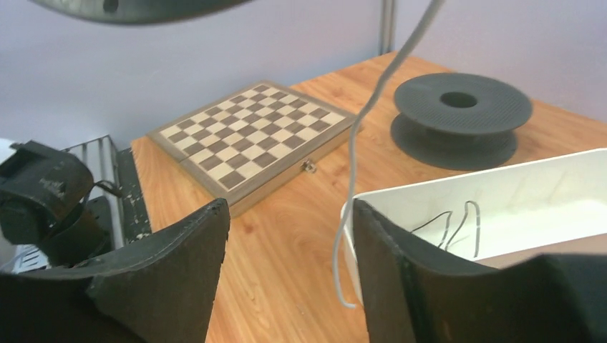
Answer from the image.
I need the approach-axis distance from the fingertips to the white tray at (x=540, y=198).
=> 13 centimetres.
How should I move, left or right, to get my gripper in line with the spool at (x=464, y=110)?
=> Right.
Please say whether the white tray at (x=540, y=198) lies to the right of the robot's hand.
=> Yes.
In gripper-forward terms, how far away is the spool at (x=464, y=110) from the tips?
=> 28 centimetres.
